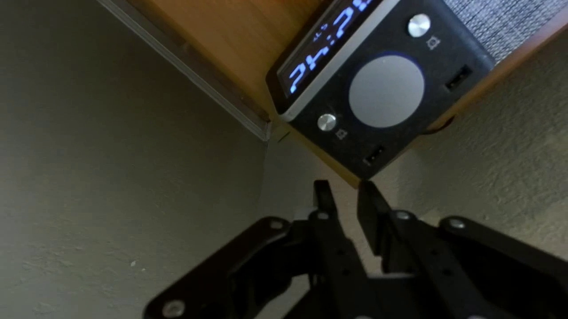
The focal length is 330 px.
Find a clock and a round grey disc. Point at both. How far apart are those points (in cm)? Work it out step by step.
Clock: pixel (383, 59), depth ≈ 16.5 cm
Round grey disc: pixel (387, 84), depth ≈ 17.1 cm
Difference across the image ≈ 1.2 cm
Depth difference = 17.1 - 16.5 = 0.6 cm
Total distance = sqrt(difference across the image^2 + depth difference^2) = sqrt(1.2^2 + 0.6^2) = 1.3 cm
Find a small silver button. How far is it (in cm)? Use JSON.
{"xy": [419, 23], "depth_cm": 15.7}
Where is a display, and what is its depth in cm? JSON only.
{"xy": [338, 22], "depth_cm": 18.6}
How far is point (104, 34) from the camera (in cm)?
60.2
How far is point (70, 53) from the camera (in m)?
0.50
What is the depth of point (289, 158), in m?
0.66
